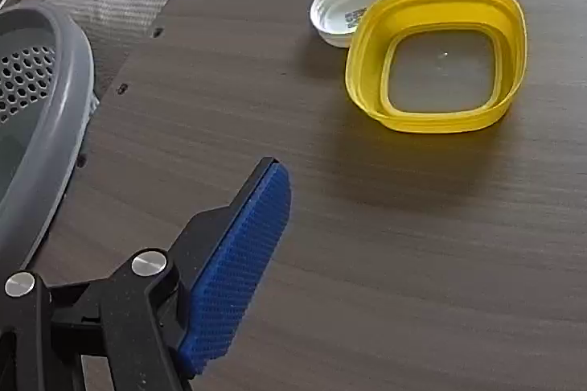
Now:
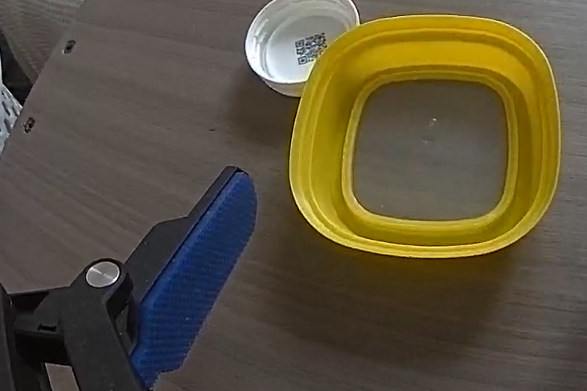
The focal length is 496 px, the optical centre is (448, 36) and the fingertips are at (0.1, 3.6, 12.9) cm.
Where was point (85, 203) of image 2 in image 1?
[177, 135]
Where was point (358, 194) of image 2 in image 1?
[392, 101]
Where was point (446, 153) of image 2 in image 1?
[453, 74]
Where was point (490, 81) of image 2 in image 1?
[484, 29]
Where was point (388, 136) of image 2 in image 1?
[413, 67]
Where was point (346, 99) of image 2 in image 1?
[382, 46]
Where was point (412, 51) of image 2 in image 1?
[428, 11]
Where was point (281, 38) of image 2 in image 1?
[334, 12]
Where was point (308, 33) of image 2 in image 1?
[354, 8]
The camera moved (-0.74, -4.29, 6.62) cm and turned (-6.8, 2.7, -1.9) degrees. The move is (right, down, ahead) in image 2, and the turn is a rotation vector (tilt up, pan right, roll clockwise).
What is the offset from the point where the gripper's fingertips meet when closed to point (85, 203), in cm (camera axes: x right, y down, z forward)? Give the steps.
Match in image 1: (177, 135)
Lens distortion: too large to triangulate
Depth by eye ≈ 13.7 cm
Right of the camera ≈ -13.2 cm
Down from the camera ≈ 6.1 cm
From the fingertips = (right, down, depth) - fingertips = (-13.2, 6.1, 13.7) - (0.1, 3.6, 12.9) = (-13.3, 2.5, 0.8) cm
Between the fingers? no
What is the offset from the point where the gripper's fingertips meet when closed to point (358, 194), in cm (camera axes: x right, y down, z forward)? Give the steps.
Match in image 1: (392, 101)
Lens distortion: small
Corrected for the turn = (392, 101) rotated by (6.8, -2.7, 1.9) degrees = (368, 40)
Parallax in y = 40 - 194 = -154 px
Pixels from centre = 40 - 36 = 4 px
Depth = (focal length * move down - pixels from centre * move ahead) / parallax = (496 * (-4.29) - 4 * 6.62) / (-154) = (-2127.84 - 26.48) / (-154) = -2154.32 / (-154) = 14.0 cm
Right of the camera ≈ -2.7 cm
Down from the camera ≈ 4.7 cm
From the fingertips = (right, down, depth) - fingertips = (-2.7, 4.7, 14.0) - (0.1, 3.6, 12.9) = (-2.8, 1.1, 1.1) cm
Between the fingers? maybe
